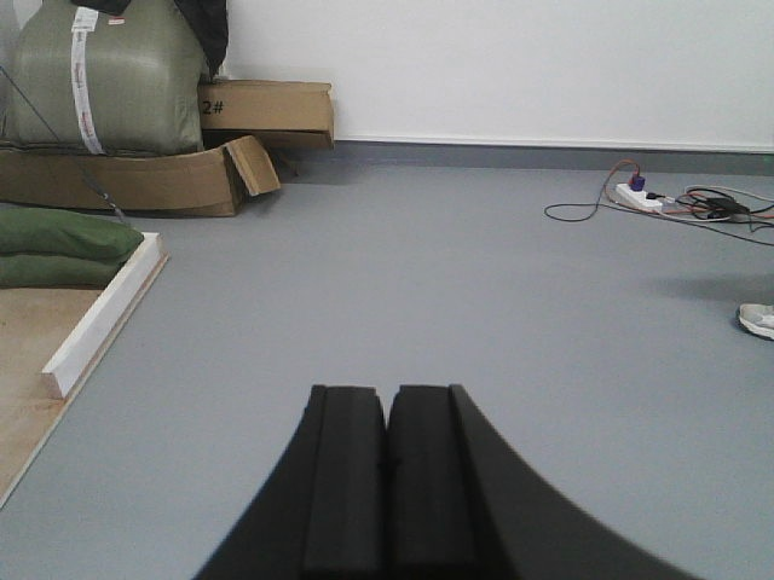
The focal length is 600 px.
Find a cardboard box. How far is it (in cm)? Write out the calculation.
Location: (286, 114)
Edge pixels: (266, 81), (266, 146)
Size in pixels = 146 - 81 = 65 px
Real size ~ 25.3 cm
Depth = focal length * real size / size in pixels = 600 * 25.3 / 65 = 233.5 cm
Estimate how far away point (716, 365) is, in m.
1.535
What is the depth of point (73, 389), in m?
1.396
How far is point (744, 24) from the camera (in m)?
2.300
